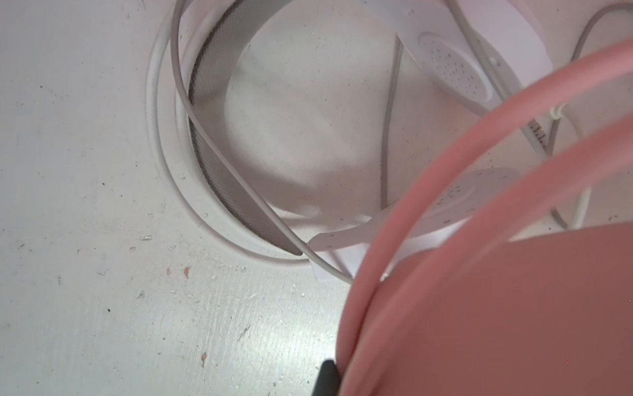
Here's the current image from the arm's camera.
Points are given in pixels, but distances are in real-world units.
Question: What is the Euclidean distance between pixel (357, 171) and pixel (131, 149)? Reply in plain English.
Answer: The Euclidean distance from pixel (357, 171) to pixel (131, 149) measures 15.6 centimeters.

Question: Pixel (93, 282) is how far from the camera? Reply in plain English.
Answer: In camera coordinates, pixel (93, 282) has a depth of 25.5 centimeters.

Question: what depth is pixel (357, 171) at
Reply in plain English.
Answer: The camera depth at pixel (357, 171) is 25.0 centimeters.

Question: Range to pixel (326, 15)? Reply in plain English.
Answer: The estimated depth of pixel (326, 15) from the camera is 23.3 centimeters.

Question: When you look at this photo, can you tell me which of the two, pixel (8, 104) or pixel (358, 250), is positioned farther away from the camera that took it? Reply in plain English.
Answer: Checking pixel (8, 104) against pixel (358, 250), the farther from the camera turns out to be pixel (8, 104).

Question: Between pixel (93, 282) and pixel (358, 250), what's the distance? Reply in plain English.
Answer: A straight line from pixel (93, 282) to pixel (358, 250) would be 19.1 centimeters long.

